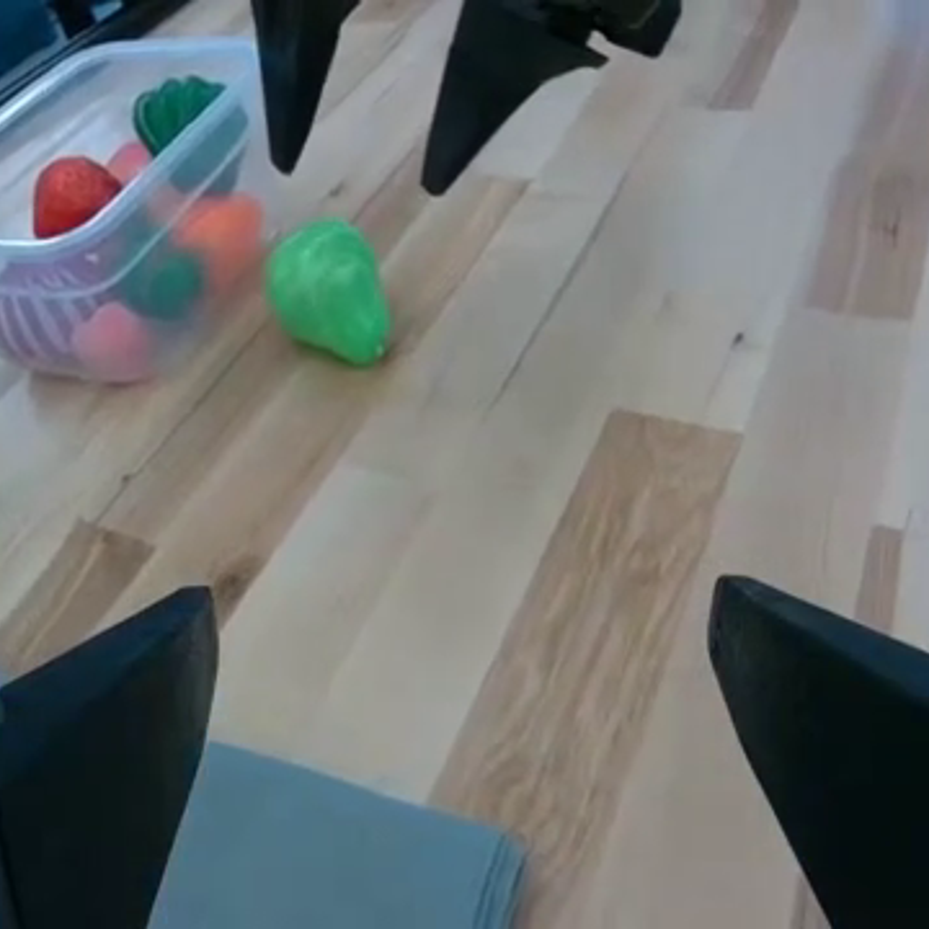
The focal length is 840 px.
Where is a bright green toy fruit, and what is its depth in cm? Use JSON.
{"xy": [326, 292], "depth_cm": 33.9}
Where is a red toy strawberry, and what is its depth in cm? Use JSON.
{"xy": [78, 184], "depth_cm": 38.2}
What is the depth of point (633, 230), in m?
0.39
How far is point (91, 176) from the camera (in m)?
0.39
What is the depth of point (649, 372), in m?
0.32
